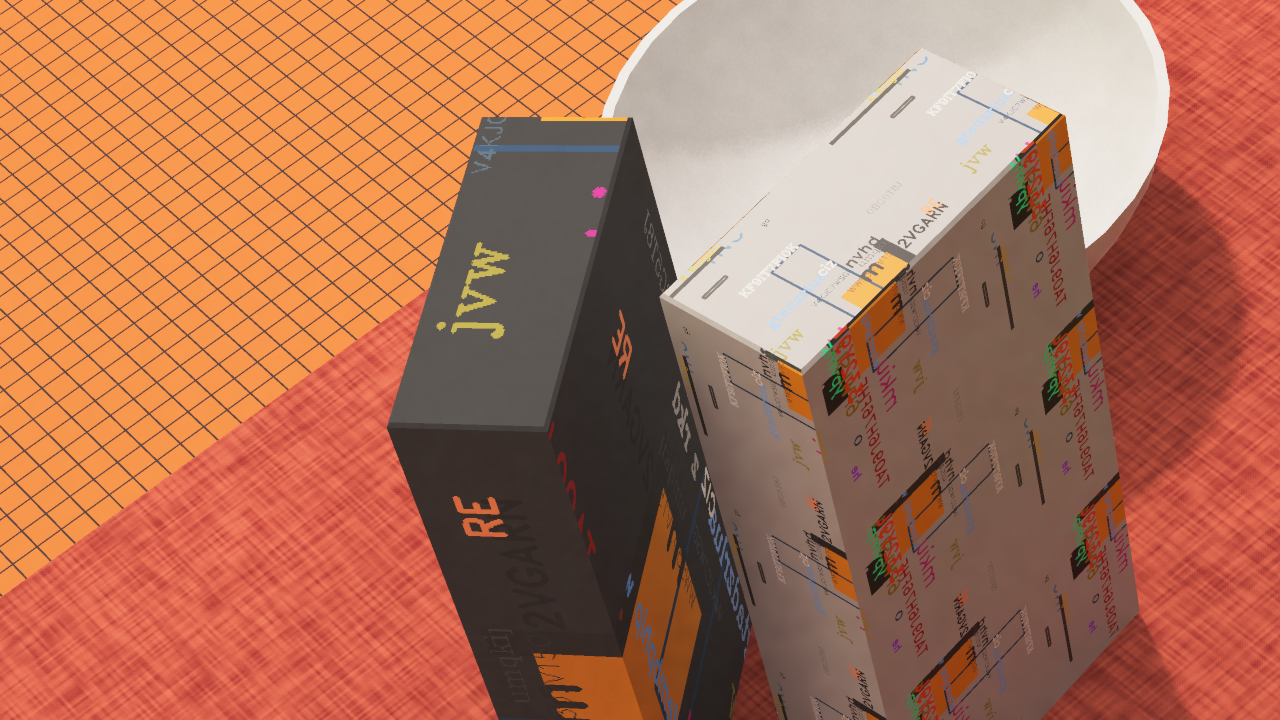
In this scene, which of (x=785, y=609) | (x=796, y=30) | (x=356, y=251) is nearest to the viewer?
(x=785, y=609)

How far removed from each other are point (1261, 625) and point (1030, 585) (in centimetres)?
7.3

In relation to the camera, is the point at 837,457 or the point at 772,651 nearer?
the point at 837,457

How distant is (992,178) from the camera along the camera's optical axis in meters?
0.74

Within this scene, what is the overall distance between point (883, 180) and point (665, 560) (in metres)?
0.12

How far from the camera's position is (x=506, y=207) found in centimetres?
76.8

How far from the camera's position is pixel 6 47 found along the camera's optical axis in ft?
7.16

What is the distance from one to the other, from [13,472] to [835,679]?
1.20 meters

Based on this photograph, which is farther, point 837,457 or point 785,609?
point 785,609

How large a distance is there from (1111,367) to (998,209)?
194 mm

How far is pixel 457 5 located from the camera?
212.7 centimetres

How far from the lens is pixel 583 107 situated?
2048 millimetres

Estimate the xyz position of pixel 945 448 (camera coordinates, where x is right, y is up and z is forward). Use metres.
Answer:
(0.066, -0.019, 0.769)

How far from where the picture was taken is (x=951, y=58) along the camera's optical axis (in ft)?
3.25

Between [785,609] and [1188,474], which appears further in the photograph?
[1188,474]

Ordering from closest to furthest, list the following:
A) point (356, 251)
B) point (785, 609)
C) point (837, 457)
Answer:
point (837, 457)
point (785, 609)
point (356, 251)

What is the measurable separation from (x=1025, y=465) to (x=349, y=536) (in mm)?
217

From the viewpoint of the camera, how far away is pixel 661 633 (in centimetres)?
81.2

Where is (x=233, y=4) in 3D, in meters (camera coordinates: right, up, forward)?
(-0.246, 0.215, 2.167)

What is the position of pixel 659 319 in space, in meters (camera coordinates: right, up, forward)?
(0.004, 0.009, 0.805)

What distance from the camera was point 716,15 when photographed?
3.232 feet

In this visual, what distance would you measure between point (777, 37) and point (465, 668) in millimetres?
207

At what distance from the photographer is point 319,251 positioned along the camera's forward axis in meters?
2.01
